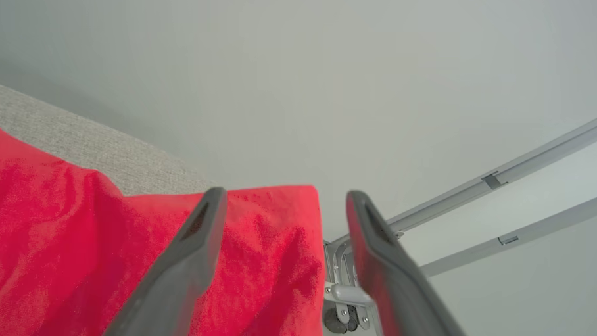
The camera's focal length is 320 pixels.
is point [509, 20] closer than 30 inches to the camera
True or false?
True.
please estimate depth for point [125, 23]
38.0 centimetres.
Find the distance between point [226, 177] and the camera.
62.1 centimetres.
